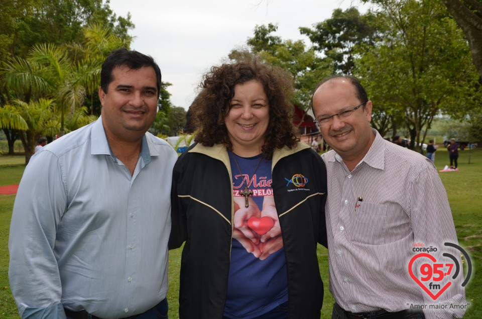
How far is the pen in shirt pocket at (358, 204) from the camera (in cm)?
264.8
